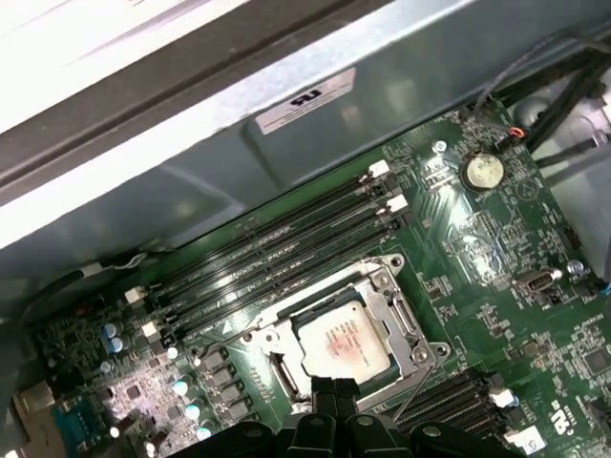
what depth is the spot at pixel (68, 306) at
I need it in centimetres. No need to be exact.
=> The z-distance from the camera to the spot at pixel (68, 306) is 21 cm.
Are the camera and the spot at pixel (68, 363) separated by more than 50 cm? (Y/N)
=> N
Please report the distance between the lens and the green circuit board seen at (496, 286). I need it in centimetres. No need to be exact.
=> From the viewpoint of this photo, the green circuit board seen at (496, 286) is 21 cm away.
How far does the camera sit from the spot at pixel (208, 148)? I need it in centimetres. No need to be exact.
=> Relative to the camera, the spot at pixel (208, 148) sits at a depth of 10 cm.
